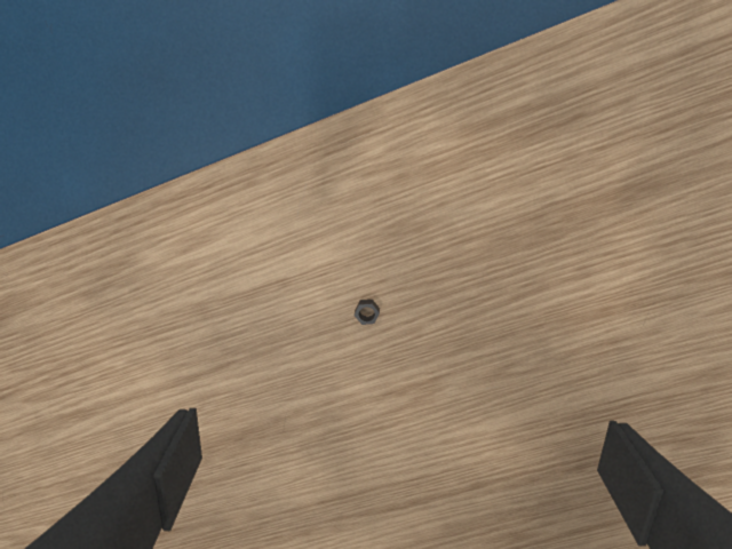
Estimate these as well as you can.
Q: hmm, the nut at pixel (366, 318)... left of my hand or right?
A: Left.
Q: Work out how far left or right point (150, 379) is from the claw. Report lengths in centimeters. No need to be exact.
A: 11 cm left.
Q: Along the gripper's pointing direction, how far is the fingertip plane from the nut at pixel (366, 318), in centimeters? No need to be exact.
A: 9 cm.
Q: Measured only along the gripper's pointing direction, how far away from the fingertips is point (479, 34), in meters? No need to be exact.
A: 0.09 m.
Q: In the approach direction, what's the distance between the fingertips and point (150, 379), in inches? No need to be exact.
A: 4 in.
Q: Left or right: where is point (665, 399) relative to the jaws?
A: Right.
